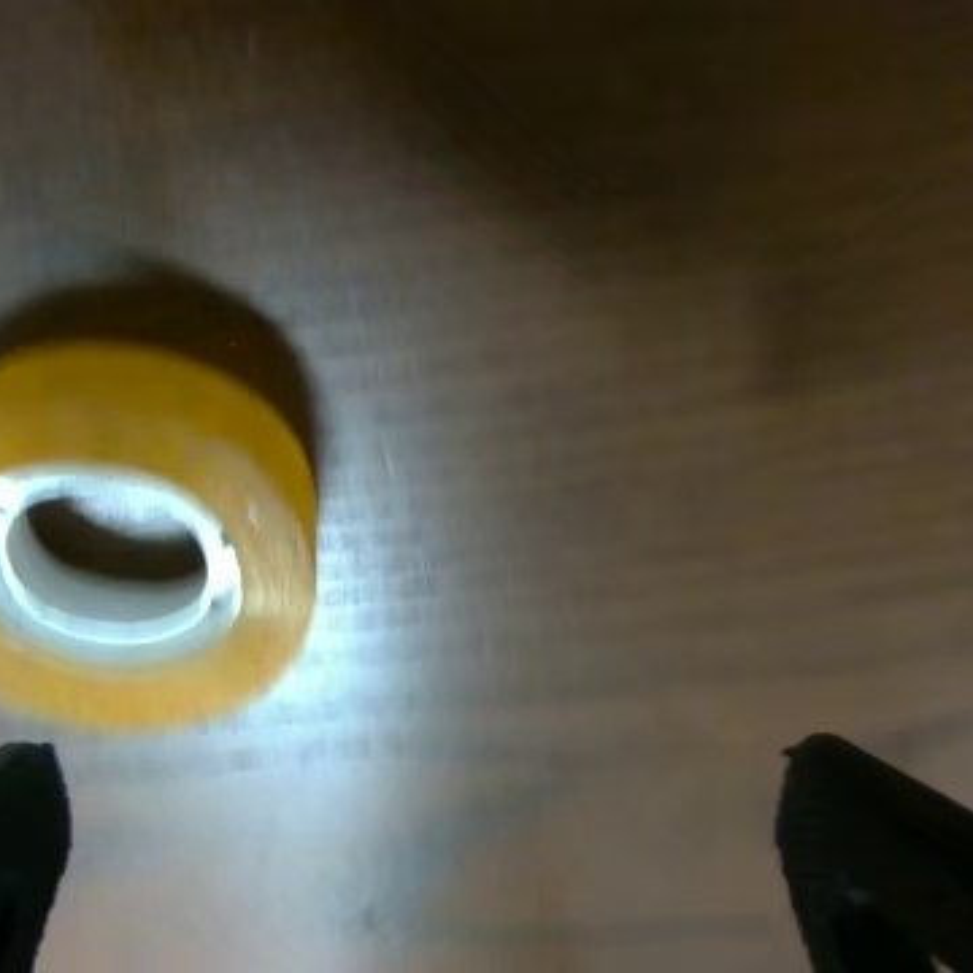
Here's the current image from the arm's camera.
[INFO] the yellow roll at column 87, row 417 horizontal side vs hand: left
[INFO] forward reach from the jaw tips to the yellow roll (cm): 3.4
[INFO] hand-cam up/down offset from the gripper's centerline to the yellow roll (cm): 3.2 up
